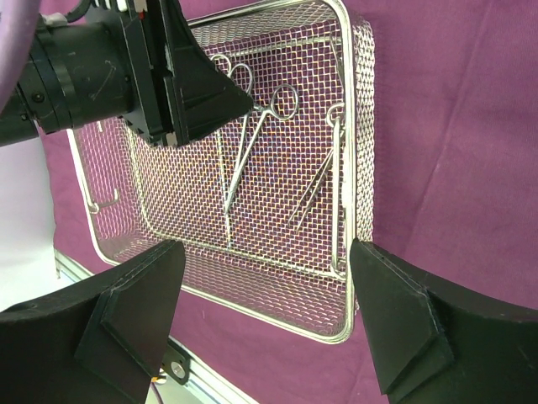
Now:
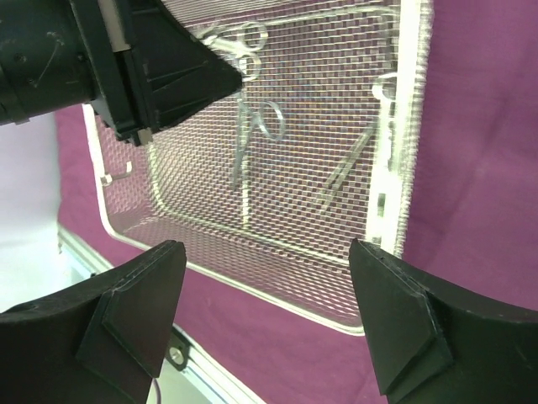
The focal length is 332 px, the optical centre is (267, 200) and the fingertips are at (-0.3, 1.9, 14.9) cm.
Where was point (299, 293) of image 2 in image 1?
[280, 306]
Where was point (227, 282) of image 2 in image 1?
[213, 300]
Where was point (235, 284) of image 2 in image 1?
[221, 301]
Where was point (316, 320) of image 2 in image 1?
[296, 331]
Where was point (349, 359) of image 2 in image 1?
[339, 358]
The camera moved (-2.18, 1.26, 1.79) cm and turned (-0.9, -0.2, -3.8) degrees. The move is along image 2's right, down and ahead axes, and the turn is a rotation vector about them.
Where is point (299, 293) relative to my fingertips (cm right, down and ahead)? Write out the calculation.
In image 1: (280, 306)
Lens distortion: small
With the camera's turn undone = (280, 306) rotated by (0.9, 0.2, 3.8) degrees = (274, 301)
Shift in x = 274 − 299 = -25 px
Pixels from centre = 274 − 267 = 7 px
Depth = (focal length × move right − pixels from centre × move ahead) / shift = (332 × (-2.18) − 7 × 1.79) / (-25) = (-723.76 − 12.53) / (-25) = -736.29 / (-25) = 29.5 cm
Right of the camera = (x − centre x) × depth / focal length = (299 − 267) × 29.5 / 332 = 2.8 cm
Down from the camera = (y − centre y) × depth / focal length = (293 − 200) × 29.5 / 332 = 8.3 cm
Offset = (right, down, depth) − fingertips = (2.8, 8.3, 29.5) − (-0.3, 1.9, 14.9) = (3.1, 6.4, 14.6) cm
Between the fingers? no
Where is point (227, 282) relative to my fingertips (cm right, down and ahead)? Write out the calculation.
In image 1: (213, 300)
Lens distortion: small
With the camera's turn undone = (213, 300) rotated by (0.9, 0.2, 3.8) degrees = (208, 291)
Shift in x = 208 − 227 = -19 px
Pixels from centre = 208 − 267 = -59 px
Depth = (focal length × move right − pixels from centre × move ahead) / shift = (332 × (-2.18) − (-59) × 1.79) / (-19) = (-723.76 − (-105.61)) / (-19) = -618.15 / (-19) = 32.5 cm
Right of the camera = (x − centre x) × depth / focal length = (227 − 267) × 32.5 / 332 = -3.9 cm
Down from the camera = (y − centre y) × depth / focal length = (282 − 200) × 32.5 / 332 = 8.0 cm
Offset = (right, down, depth) − fingertips = (-3.9, 8.0, 32.5) − (-0.3, 1.9, 14.9) = (-3.6, 6.1, 17.6) cm
Between the fingers? no
